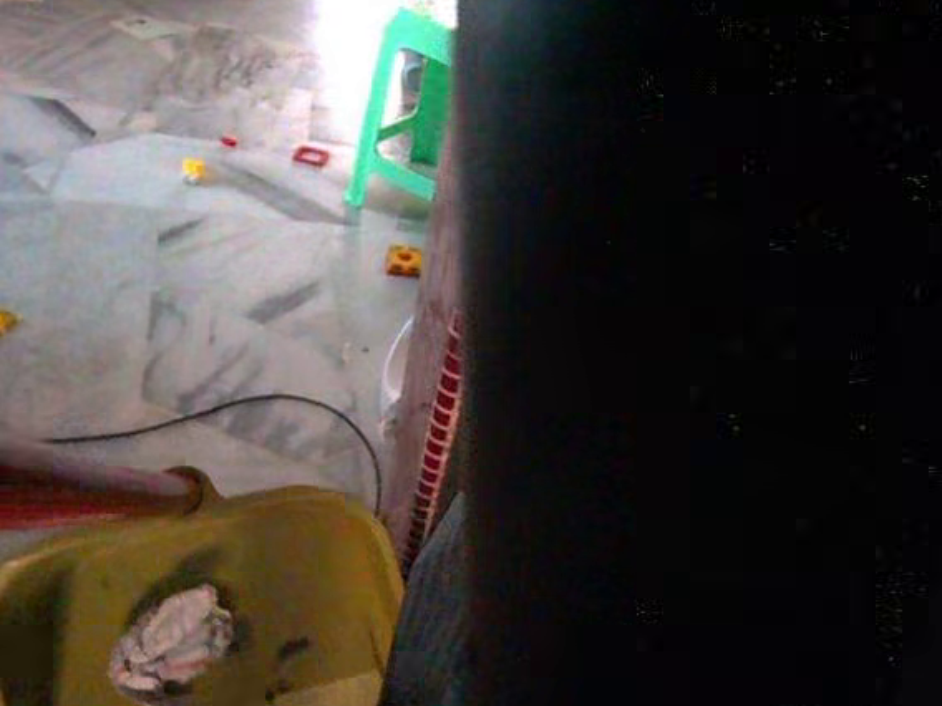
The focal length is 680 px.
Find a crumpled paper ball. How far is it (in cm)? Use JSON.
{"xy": [171, 640], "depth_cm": 58.0}
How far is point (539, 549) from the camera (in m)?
0.064
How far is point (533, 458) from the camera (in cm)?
6.2
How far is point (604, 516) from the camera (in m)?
0.062
